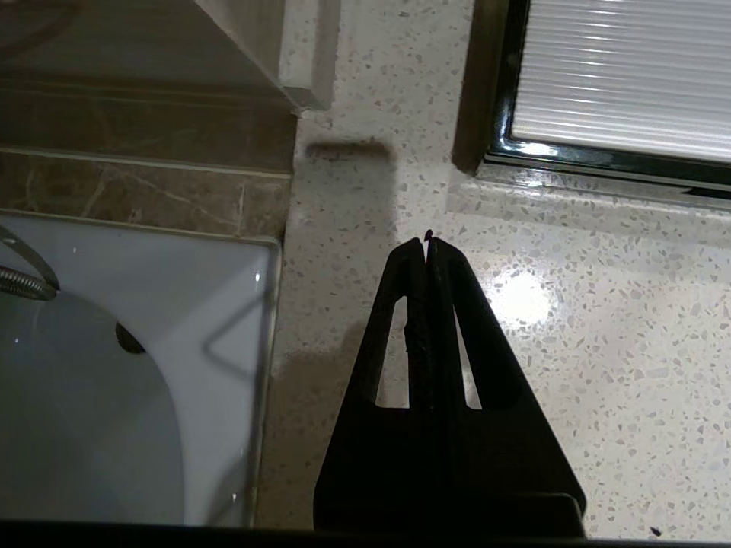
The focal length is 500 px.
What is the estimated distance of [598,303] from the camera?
0.858ft

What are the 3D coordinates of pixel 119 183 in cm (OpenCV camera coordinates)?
(-27.7, -10.2, 56.7)

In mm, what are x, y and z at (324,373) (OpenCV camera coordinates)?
(-23, 56, 283)

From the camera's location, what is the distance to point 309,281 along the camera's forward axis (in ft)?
0.927

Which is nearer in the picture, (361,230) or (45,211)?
(361,230)

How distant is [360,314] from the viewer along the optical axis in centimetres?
27.9

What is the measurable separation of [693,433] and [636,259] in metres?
0.098

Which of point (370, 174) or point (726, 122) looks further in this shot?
point (370, 174)

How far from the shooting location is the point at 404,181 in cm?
27.5

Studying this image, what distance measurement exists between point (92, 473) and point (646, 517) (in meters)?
0.705

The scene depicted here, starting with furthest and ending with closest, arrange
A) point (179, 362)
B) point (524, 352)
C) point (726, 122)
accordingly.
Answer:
point (179, 362) > point (524, 352) > point (726, 122)

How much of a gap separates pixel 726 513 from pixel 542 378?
4.73 inches

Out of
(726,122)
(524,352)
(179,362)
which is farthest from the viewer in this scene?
(179,362)

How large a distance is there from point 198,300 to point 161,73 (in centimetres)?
32.8

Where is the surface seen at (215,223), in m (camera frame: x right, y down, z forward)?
(-0.166, -0.056, 0.556)

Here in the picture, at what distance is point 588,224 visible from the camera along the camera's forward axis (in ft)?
0.860

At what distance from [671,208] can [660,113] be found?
0.079 metres

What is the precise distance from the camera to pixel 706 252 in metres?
0.253

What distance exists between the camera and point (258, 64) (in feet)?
0.711

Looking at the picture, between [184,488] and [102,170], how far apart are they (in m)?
0.365

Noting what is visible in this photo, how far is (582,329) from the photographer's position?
263 mm

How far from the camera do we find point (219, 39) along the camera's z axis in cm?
19.3

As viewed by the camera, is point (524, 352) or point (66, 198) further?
point (66, 198)
